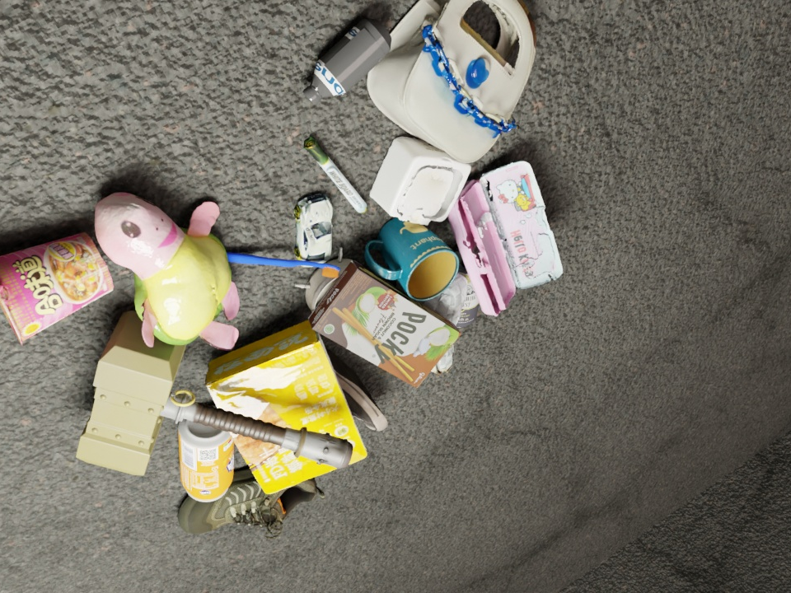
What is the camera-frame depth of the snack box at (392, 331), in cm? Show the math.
Edge pixels: (324, 288), (438, 362)
Physical span across the line of sight ~ 18.5 cm
Apparent span = sqrt((438 - 324)**2 + (362 - 288)**2) = 136 px
Focal length ~ 760 px
Distance = focal length * physical span / apparent span = 760 * 18.5 / 136 = 103.4 cm
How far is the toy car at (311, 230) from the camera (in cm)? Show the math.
Edge pixels: (314, 192), (313, 260)
Physical span across the line of sight ~ 8.9 cm
Apparent span = sqrt((314 - 313)**2 + (260 - 192)**2) = 68 px
Distance = focal length * physical span / apparent span = 760 * 8.9 / 68 = 99.5 cm
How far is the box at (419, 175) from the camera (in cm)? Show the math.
Edge pixels: (381, 164), (456, 201)
Physical span across the line of sight ~ 10.9 cm
Apparent span = sqrt((456 - 381)**2 + (201 - 164)**2) = 84 px
Distance = focal length * physical span / apparent span = 760 * 10.9 / 84 = 98.6 cm
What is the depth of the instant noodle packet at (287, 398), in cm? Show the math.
Edge pixels: (256, 341), (313, 477)
Physical span across the line of sight ~ 20.7 cm
Apparent span = sqrt((313 - 256)**2 + (477 - 341)**2) = 147 px
Distance = focal length * physical span / apparent span = 760 * 20.7 / 147 = 107.0 cm
